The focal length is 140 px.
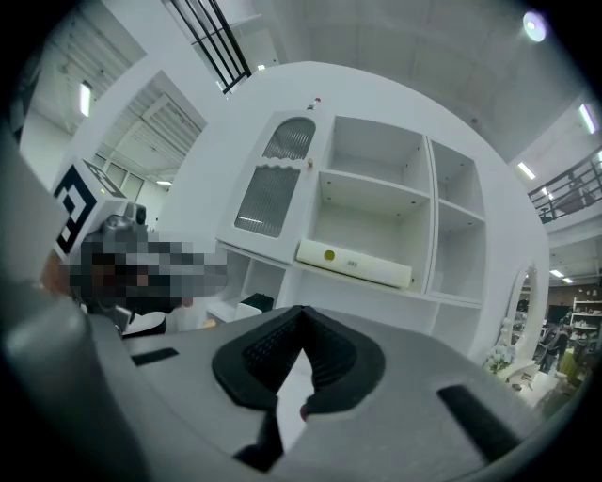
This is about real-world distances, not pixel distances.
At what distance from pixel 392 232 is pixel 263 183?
0.598 m

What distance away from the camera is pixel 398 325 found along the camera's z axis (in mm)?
519

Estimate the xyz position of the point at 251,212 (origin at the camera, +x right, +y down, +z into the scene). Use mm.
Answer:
(-172, -84, 467)

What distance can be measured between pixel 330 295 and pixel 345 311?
0.328 feet

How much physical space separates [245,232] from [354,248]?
46.1 centimetres

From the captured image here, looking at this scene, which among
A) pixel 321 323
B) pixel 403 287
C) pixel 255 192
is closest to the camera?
pixel 321 323

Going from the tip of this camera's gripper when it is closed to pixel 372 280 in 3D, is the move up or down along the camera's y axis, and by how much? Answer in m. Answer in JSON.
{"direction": "down", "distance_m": 0.063}

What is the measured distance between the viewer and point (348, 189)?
1.681 feet

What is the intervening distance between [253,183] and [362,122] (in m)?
0.532

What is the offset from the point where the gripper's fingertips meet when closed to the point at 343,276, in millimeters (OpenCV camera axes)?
(122, 56, 272)

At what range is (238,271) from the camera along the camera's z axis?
0.604 m

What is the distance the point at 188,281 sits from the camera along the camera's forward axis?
107 mm

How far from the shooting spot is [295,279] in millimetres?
500

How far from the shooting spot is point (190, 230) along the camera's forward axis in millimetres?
838

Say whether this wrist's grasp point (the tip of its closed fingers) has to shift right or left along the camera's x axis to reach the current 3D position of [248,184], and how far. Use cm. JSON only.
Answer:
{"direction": "left", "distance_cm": 18.8}

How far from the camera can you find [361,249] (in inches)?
24.26

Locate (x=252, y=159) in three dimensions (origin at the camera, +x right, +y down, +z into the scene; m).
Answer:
(-0.196, -0.306, 0.507)

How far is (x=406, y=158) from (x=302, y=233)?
0.666 m

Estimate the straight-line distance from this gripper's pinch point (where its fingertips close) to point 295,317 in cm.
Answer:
1.3

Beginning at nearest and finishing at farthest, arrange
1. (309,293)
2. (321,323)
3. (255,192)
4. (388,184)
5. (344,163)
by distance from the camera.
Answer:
(321,323) < (388,184) < (255,192) < (309,293) < (344,163)

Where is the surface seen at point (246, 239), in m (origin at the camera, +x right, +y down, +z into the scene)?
(-0.176, 0.008, 0.437)

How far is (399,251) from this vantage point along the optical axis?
551 mm

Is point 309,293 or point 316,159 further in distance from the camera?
point 309,293

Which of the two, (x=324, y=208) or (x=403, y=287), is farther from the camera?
(x=324, y=208)

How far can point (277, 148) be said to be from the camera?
50.5 centimetres

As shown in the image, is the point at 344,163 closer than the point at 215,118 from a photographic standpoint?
Yes

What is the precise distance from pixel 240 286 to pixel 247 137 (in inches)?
39.52
